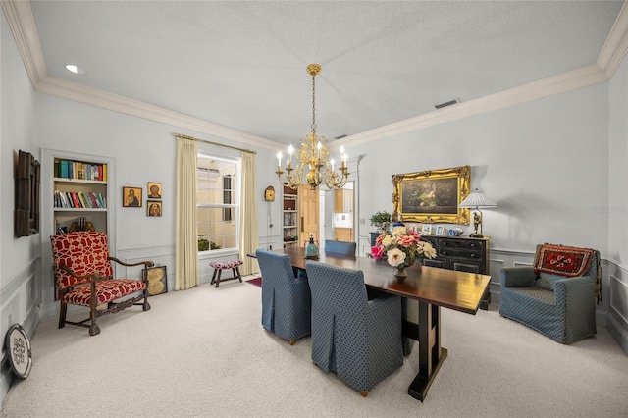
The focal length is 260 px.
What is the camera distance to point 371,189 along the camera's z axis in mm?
5281

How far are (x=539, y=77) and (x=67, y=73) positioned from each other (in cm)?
570

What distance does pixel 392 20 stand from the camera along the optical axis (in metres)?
2.22

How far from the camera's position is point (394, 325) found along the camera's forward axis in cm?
205

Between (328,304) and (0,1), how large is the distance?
3262 millimetres

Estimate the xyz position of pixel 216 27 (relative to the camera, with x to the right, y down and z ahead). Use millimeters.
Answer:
(-873, -1618, 2307)

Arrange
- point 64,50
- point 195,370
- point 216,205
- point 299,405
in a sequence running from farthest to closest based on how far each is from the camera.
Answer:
point 216,205, point 64,50, point 195,370, point 299,405

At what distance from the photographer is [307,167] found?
268 inches

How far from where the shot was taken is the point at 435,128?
436cm

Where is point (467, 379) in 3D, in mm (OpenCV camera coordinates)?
(1225, 1358, 2059)

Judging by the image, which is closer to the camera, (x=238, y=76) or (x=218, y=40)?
(x=218, y=40)

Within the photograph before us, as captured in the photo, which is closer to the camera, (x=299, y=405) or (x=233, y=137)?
(x=299, y=405)

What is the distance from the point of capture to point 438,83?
3309 millimetres

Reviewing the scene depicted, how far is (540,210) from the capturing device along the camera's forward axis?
3.41 metres

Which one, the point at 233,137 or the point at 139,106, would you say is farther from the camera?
the point at 233,137

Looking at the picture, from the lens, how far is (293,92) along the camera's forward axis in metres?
3.54

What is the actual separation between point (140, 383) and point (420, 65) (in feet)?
13.2

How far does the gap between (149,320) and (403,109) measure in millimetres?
4654

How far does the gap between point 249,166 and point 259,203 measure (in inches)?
32.6

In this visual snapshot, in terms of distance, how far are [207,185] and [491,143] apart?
4.90 metres

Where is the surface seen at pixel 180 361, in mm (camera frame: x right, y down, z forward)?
(-1206, 1374, 2324)

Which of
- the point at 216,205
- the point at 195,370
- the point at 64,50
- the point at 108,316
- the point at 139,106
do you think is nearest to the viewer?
the point at 195,370

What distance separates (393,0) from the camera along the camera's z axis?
2.02 m
